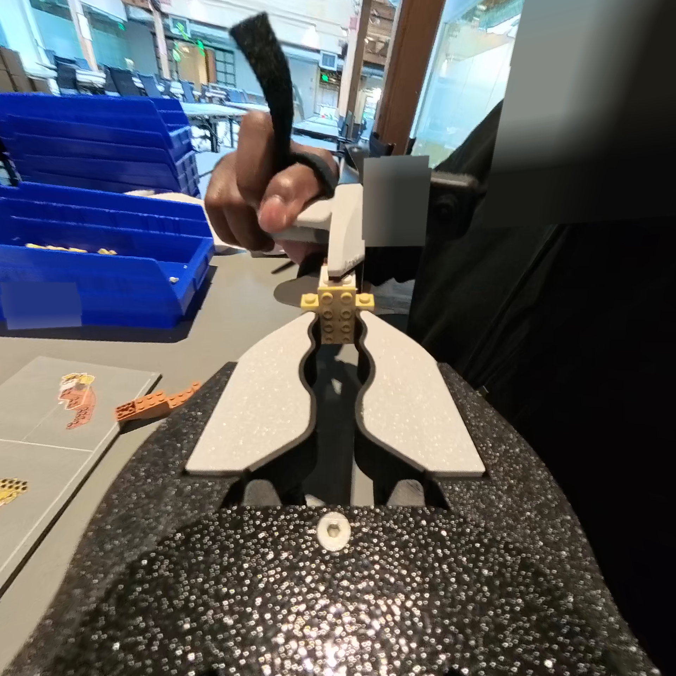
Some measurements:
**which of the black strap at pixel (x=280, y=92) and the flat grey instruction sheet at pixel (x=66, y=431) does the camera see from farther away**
The flat grey instruction sheet

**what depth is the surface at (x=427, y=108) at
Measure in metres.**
Approx. 4.558 m

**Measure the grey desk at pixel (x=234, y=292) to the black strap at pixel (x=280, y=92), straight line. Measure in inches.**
Approx. 14.4 in

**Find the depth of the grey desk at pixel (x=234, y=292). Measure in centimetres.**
Approx. 46.7 cm

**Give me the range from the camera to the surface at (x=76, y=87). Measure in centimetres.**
Approx. 372.4 cm

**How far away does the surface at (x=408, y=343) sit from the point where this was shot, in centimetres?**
Approx. 10.4 cm

